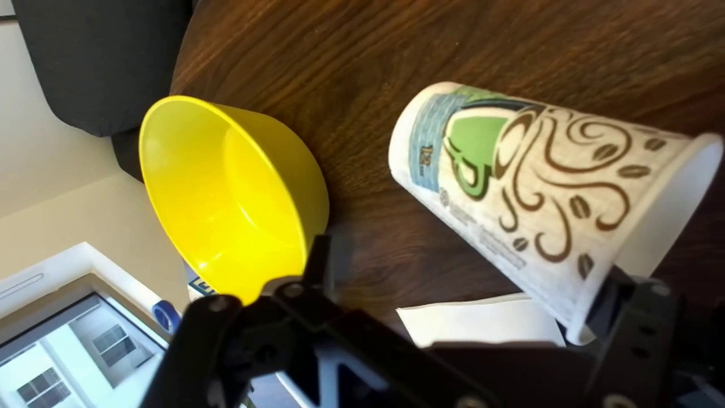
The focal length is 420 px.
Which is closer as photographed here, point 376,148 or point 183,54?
point 376,148

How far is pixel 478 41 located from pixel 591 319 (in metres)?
0.150

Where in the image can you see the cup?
[510, 181]

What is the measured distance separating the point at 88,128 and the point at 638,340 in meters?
1.563

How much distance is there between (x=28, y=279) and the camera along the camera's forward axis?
1249 mm

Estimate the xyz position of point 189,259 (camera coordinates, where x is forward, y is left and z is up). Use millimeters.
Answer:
(369, 156, -47)

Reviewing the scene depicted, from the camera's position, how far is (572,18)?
0.192 m

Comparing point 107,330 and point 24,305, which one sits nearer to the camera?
point 24,305

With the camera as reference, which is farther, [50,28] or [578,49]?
[50,28]

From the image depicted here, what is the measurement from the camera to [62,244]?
52.33 inches

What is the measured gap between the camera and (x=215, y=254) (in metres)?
0.376

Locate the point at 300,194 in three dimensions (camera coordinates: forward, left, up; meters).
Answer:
(0.272, 0.043, 0.007)

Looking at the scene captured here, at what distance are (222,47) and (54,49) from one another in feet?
3.921

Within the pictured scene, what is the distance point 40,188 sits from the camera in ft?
4.790

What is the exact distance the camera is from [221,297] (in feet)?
0.358

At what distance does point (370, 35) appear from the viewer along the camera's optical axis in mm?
253

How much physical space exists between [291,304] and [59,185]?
1775 millimetres

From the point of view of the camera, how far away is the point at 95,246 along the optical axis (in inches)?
52.69
